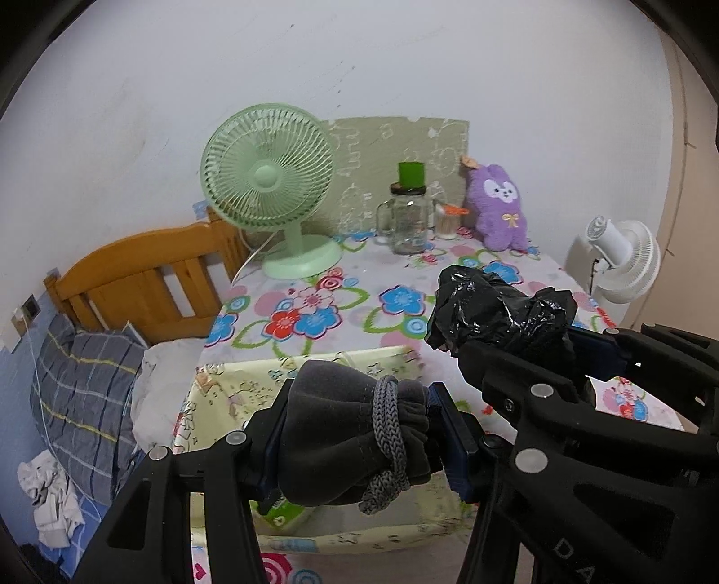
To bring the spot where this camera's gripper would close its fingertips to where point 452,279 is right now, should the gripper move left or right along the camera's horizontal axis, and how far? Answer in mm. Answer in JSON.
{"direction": "right", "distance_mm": 43}

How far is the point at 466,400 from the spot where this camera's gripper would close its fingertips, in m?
0.206

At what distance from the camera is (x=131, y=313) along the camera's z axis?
677 mm

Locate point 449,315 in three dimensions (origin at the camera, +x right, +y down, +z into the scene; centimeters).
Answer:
(3.8, 0.1, 11.7)

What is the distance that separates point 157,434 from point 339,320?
39.5cm

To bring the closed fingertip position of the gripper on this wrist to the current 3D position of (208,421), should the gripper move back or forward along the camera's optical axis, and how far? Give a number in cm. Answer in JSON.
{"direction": "forward", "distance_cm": 7.4}

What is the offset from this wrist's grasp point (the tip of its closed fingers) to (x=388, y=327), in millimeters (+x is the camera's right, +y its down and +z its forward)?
(38, -16, 261)

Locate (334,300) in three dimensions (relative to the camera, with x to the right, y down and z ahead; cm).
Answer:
(-4.6, -2.2, 45.3)

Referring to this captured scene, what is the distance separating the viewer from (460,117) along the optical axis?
49.3cm

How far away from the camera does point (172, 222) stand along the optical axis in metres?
0.566

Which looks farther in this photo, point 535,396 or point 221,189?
point 221,189

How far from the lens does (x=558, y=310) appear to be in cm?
8.9

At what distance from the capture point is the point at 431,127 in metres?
0.510

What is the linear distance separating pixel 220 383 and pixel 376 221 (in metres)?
0.538

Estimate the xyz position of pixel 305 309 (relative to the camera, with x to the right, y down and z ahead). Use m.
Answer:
(-0.090, -0.007, 0.438)

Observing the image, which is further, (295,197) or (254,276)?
(254,276)

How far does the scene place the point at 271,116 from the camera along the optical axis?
1.000 ft

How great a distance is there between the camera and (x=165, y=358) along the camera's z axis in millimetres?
496

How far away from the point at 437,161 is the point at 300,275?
16.28 inches

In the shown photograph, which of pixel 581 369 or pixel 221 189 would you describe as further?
pixel 221 189

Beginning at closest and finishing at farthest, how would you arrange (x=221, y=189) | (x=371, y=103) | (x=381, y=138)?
1. (x=221, y=189)
2. (x=371, y=103)
3. (x=381, y=138)

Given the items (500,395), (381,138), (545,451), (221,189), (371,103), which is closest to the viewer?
(545,451)

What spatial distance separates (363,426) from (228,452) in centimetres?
4.2

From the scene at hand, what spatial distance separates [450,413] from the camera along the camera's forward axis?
8.7 centimetres

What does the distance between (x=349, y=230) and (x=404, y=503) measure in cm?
59.5

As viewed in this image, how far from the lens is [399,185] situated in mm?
491

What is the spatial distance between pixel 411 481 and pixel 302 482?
33mm
